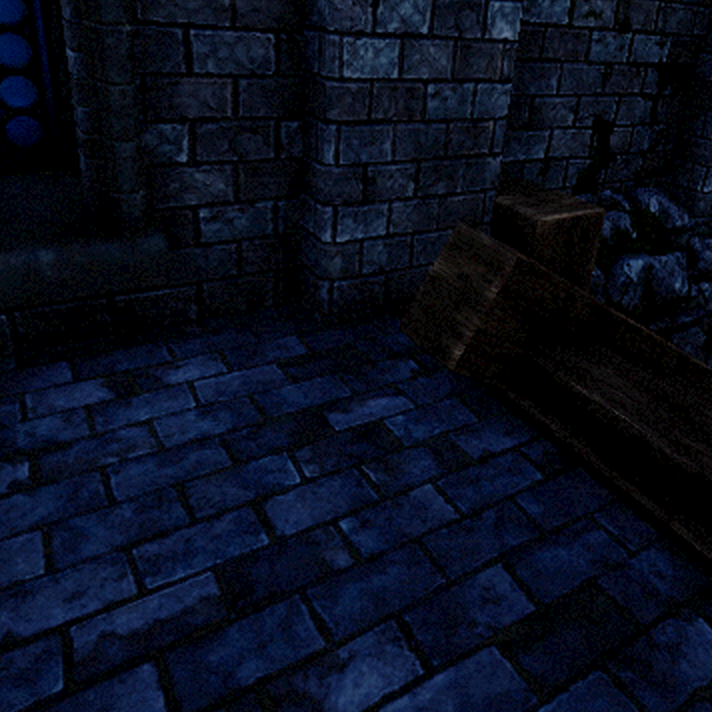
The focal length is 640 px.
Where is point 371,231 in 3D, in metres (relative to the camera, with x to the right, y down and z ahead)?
(0.08, -0.61, 3.03)

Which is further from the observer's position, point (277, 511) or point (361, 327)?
point (361, 327)

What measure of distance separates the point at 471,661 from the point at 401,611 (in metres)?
0.22

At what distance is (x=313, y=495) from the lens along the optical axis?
2192mm

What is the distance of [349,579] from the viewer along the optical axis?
6.29 feet

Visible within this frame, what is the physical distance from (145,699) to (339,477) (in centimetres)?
84

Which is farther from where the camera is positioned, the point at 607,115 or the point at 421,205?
the point at 607,115

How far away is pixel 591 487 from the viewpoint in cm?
225

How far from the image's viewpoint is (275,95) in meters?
2.77

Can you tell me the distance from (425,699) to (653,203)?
3.71m

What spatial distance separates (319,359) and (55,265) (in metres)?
1.10

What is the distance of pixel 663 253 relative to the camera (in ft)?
13.6

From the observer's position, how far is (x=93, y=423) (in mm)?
2478

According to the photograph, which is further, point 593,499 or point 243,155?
point 243,155

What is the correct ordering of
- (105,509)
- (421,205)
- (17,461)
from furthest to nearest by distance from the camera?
(421,205)
(17,461)
(105,509)

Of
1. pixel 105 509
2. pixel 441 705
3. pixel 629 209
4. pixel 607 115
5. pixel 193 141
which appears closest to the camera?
pixel 441 705

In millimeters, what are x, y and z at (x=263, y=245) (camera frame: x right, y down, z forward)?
(-440, -555, 3118)

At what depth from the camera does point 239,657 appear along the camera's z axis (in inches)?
67.7

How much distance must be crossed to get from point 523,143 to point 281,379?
2035 millimetres

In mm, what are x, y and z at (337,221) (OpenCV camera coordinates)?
(-80, -634, 2911)

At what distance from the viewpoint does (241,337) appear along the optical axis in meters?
3.04

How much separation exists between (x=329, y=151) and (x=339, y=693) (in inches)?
79.5

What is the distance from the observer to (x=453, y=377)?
2.82 metres
